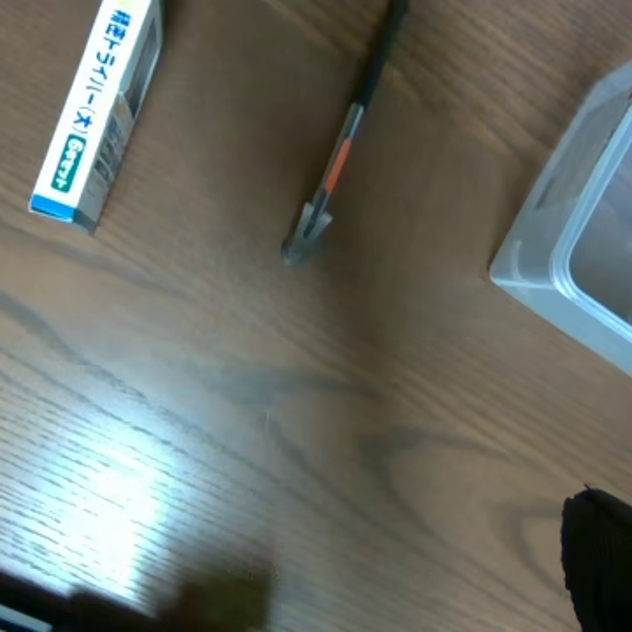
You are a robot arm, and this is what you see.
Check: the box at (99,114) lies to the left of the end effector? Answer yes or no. yes
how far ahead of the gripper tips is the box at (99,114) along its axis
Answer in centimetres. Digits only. 21.6
